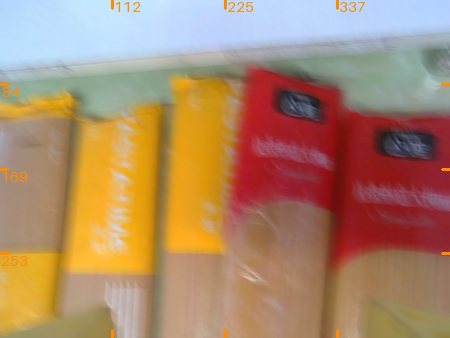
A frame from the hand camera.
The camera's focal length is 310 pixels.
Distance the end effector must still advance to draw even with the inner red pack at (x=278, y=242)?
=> ~11.0 cm
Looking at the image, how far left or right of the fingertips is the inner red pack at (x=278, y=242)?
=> right 3.0 cm
